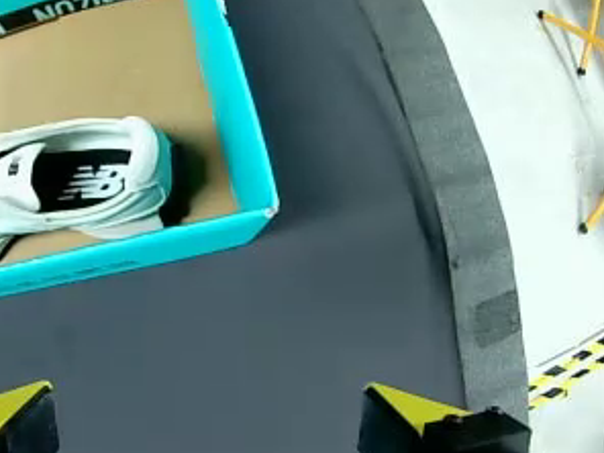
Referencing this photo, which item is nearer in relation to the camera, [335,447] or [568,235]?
[335,447]

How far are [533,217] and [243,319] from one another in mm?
1364

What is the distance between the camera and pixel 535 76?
1.496 m

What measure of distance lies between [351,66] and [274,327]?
276mm

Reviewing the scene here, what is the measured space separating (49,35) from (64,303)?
0.921 ft

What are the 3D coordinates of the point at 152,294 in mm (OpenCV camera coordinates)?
(-131, 61, 359)

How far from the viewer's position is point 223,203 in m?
0.378

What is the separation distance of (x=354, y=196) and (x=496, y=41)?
4.867 feet

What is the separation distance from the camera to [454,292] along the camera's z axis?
1.388 ft

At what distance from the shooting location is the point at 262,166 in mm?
242

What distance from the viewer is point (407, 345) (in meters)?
0.404

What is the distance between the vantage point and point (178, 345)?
1.174 feet

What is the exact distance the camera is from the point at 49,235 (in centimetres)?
33.9

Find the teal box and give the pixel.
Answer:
(17, 282)

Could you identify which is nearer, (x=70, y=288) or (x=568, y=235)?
(x=70, y=288)

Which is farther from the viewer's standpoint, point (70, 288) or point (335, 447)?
point (335, 447)

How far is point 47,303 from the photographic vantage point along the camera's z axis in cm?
33.6

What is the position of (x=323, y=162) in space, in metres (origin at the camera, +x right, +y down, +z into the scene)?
(0.021, -0.061, 0.409)
